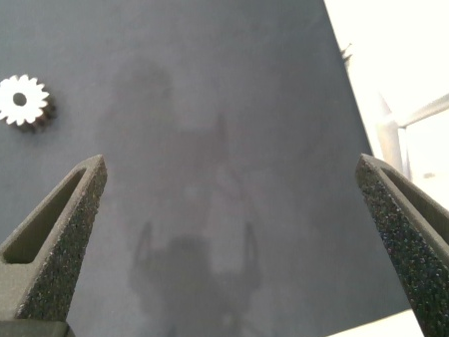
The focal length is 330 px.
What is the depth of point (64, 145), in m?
0.337
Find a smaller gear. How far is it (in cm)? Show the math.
Pixel: (20, 99)
Edge pixels: (18, 77), (21, 125)
Size in pixels = √((21 − 18)² + (125 − 77)²) = 48 px
Actual size ≈ 4.8 cm
Distance = focal length × actual size / size in pixels = 330 × 4.8 / 48 = 33.0 cm
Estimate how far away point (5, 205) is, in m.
0.321
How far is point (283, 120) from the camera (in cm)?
37.0
